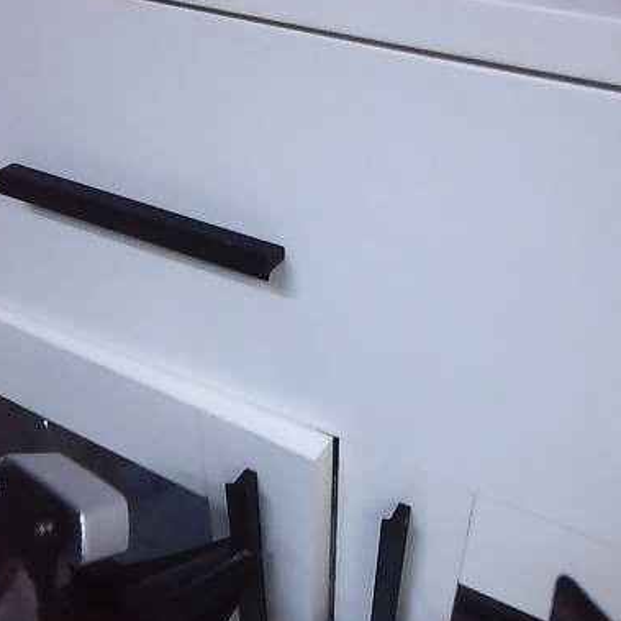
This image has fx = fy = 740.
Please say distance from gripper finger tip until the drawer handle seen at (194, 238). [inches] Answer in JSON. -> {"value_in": 9.0}
